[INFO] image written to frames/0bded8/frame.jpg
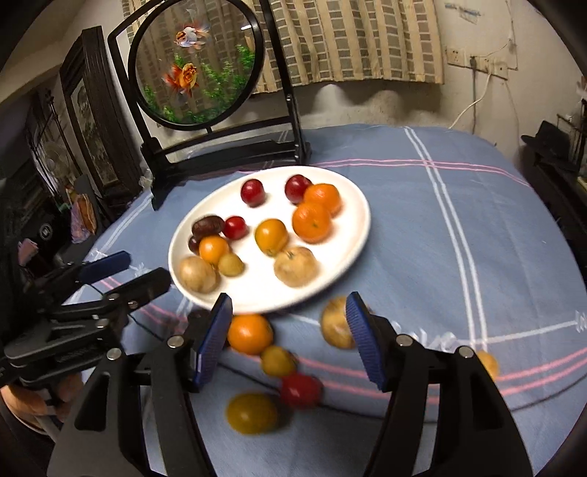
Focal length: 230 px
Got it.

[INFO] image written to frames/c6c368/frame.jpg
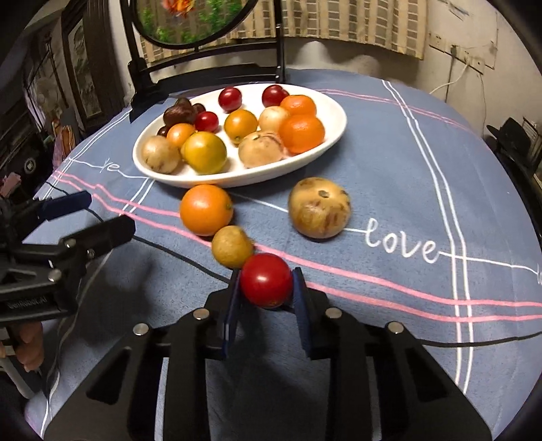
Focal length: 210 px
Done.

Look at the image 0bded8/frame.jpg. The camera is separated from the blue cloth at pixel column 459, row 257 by 0.191 meters.
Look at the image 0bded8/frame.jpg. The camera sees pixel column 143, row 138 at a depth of 0.397 meters.
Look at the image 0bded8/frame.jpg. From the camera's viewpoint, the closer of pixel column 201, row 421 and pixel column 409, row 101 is pixel column 201, row 421.
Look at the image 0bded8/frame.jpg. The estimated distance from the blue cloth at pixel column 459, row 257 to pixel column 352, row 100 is 0.891 meters.
